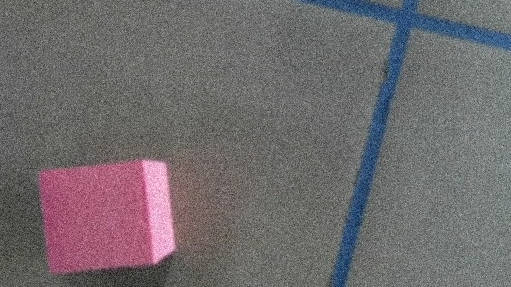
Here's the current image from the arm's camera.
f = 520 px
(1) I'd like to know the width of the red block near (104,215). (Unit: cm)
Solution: 8.1 cm
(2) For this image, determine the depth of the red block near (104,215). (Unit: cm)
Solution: 29.3 cm
